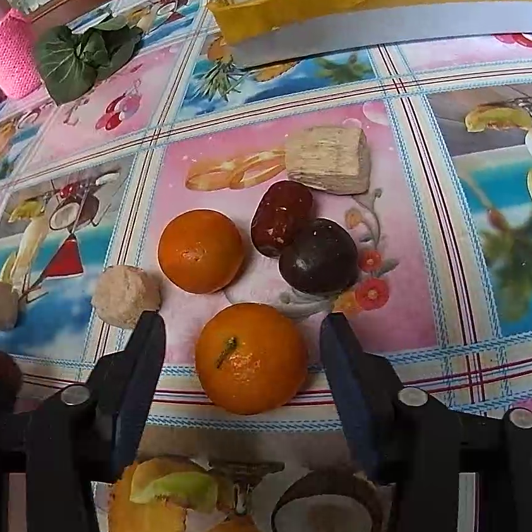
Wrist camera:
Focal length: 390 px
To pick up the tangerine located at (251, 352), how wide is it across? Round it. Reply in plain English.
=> Something like 3 cm.
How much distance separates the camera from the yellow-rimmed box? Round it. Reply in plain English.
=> That's 20 cm.
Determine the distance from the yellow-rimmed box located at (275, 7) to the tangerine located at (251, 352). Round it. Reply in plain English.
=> ~19 cm
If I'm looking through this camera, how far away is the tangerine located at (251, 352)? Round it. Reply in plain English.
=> Roughly 11 cm from the viewpoint.
